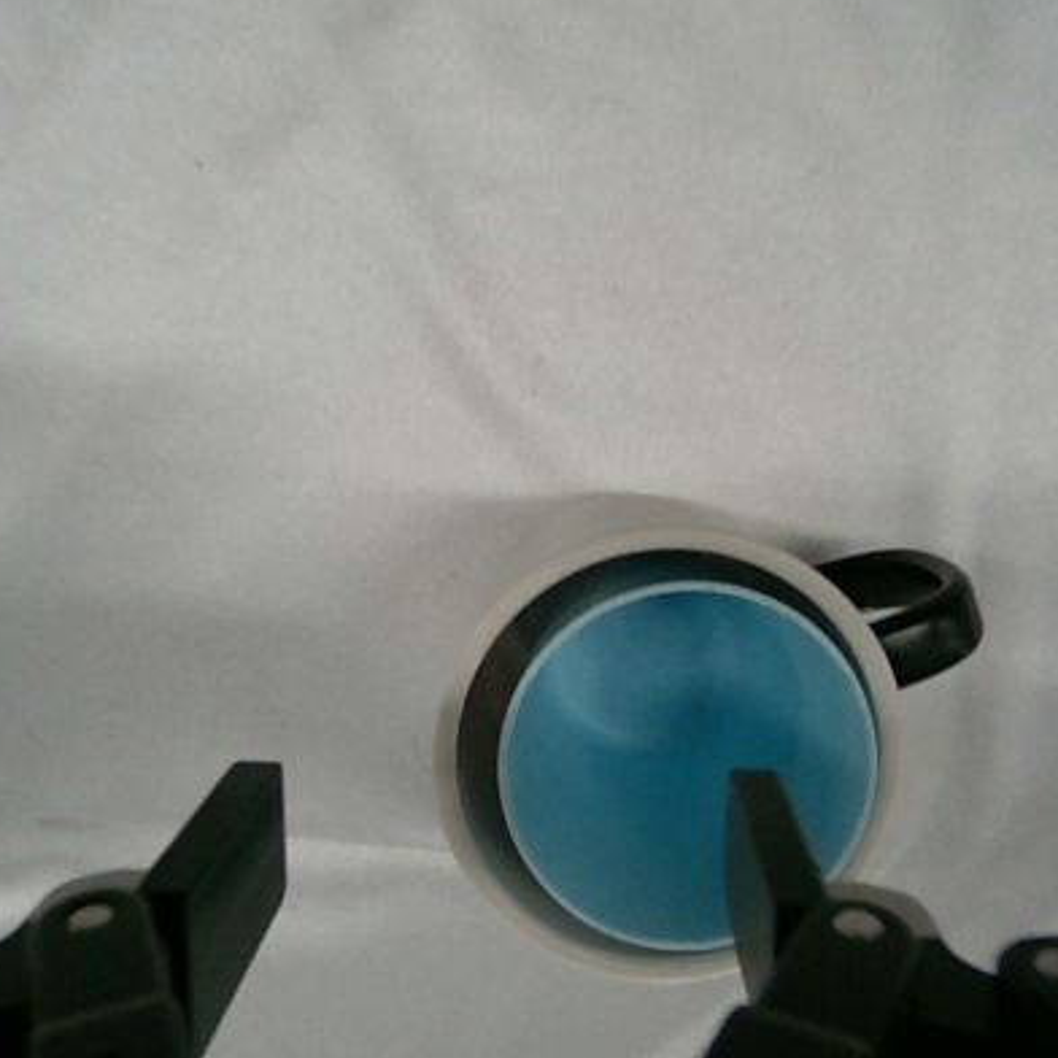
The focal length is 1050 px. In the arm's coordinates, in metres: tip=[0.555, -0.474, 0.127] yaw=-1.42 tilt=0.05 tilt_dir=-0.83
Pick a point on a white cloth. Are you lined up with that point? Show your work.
White cloth: at (508, 190)
Where the gripper would land: (508, 752)
Gap right in the picture ≈ 0.002 m
Gap up in the picture ≈ 0.121 m
Picture right, in the arm's axes = (cos(yaw), sin(yaw)) = (cos(-1.42), sin(-1.42)) = (0.150, -0.989)
Picture up, in the arm's axes = (-sin(yaw), cos(yaw)) = (0.989, 0.150)
Move = gap right * picture right + gap up * picture up = 0.002 * (0.150, -0.989) + 0.121 * (0.989, 0.150) = (0.120, 0.016) m
New position = tip + move = (0.555, -0.474) + (0.120, 0.016) = (0.675, -0.458) m
Distance to move = sqrt(0.120^2 + 0.016^2) = 0.121 m
Lined up (within 0.02 m)? 0.121 >= 0.02, so no
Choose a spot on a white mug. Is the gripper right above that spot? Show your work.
White mug: at (476, 770)
Where the gripper would land: (508, 752)
Gap right in the picture ≈ -0.007 m
Gap up in the picture ≈ -0.006 m
Picture right, in the arm's axes = (cos(yaw), sin(yaw)) = (cos(-1.42), sin(-1.42)) = (0.150, -0.989)
Picture up, in the arm's axes = (-sin(yaw), cos(yaw)) = (0.989, 0.150)
Move = gap right * picture right + gap up * picture up = -0.007 * (0.150, -0.989) + (-0.006) * (0.989, 0.150) = (-0.007, 0.006) m
New position = tip + move = (0.555, -0.474) + (-0.007, 0.006) = (0.548, -0.468) m
Distance to move = sqrt((-0.007)^2 + 0.006^2) = 0.009 m
Lined up (within 0.02 m)? 0.009 < 0.02, so yes
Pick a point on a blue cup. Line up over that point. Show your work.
Blue cup: at (670, 757)
Where the gripper would land: (508, 752)
Gap right in the picture ≈ 0.038 m
Gap up in the picture ≈ -0.019 m
Picture right, in the arm's axes = (cos(yaw), sin(yaw)) = (cos(-1.42), sin(-1.42)) = (0.150, -0.989)
Picture up, in the arm's axes = (-sin(yaw), cos(yaw)) = (0.989, 0.150)
Move = gap right * picture right + gap up * picture up = 0.038 * (0.150, -0.989) + (-0.019) * (0.989, 0.150) = (-0.013, -0.040) m
New position = tip + move = (0.555, -0.474) + (-0.013, -0.040) = (0.542, -0.514) m
Distance to move = sqrt((-0.013)^2 + (-0.040)^2) = 0.042 m
Lined up already (within 0.02 m)? 0.042 >= 0.02, so no
